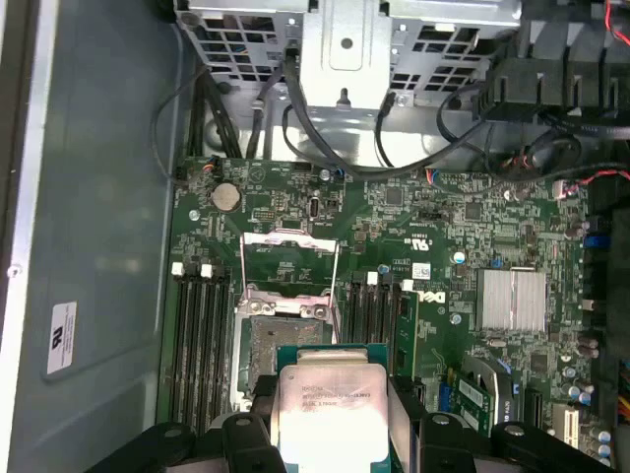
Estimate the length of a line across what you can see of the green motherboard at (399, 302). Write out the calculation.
Actual size: about 29.9 cm
Edges: (167, 291), (581, 312)
Apparent size = sqrt((581 - 167)^2 + (312 - 291)^2) = 415 px
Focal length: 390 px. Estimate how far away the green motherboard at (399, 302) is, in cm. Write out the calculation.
Distance from the camera = focal length * actual size / apparent size = 390 * 29.9 / 415 = 28.1 cm
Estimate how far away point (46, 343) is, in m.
0.166
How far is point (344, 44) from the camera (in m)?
0.210
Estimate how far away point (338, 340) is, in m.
0.278
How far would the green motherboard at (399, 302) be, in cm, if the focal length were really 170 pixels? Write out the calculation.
Distance from the camera = focal length * actual size / apparent size = 170 * 29.9 / 415 = 12.2 cm
